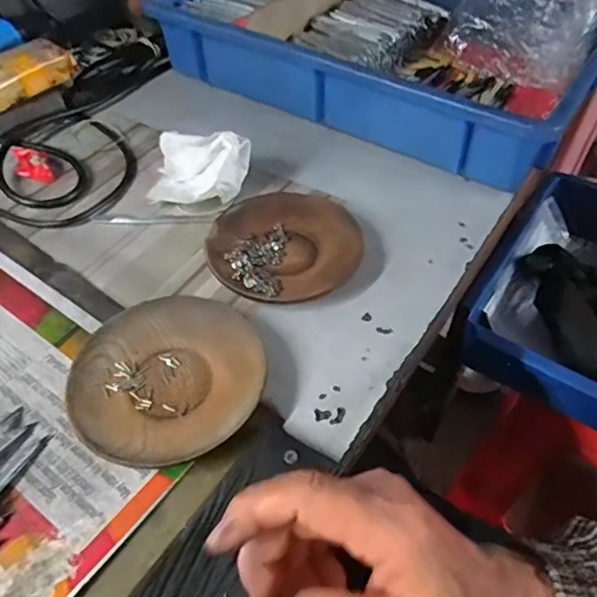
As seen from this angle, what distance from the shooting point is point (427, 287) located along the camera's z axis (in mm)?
401

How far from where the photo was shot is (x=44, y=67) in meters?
0.513

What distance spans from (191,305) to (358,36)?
38.9cm

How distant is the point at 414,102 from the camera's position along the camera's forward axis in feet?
1.481

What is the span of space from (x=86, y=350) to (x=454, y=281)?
262mm

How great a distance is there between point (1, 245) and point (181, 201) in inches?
5.56

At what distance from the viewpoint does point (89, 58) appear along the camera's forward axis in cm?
62.8

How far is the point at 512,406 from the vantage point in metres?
0.630

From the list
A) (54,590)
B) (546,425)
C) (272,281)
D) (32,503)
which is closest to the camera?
(54,590)

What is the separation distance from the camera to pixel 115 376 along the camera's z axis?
342mm

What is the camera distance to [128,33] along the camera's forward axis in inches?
26.05

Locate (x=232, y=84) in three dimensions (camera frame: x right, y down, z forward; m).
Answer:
(-0.070, -0.226, 0.572)

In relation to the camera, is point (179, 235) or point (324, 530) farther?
point (179, 235)

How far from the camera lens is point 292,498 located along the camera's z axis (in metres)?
0.204

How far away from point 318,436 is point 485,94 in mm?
447

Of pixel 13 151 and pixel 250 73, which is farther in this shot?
pixel 250 73

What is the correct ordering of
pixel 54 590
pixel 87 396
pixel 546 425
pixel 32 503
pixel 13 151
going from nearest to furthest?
pixel 54 590
pixel 32 503
pixel 87 396
pixel 13 151
pixel 546 425

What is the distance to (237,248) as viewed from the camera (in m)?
0.414

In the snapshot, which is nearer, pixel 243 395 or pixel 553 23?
pixel 243 395

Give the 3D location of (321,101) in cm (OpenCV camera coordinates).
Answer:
(2.2, -18.9, 51.4)

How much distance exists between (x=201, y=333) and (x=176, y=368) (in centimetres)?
2.8

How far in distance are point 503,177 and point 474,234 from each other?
6.5 cm

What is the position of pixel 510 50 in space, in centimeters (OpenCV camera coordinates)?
(24.1, -28.2, 60.1)
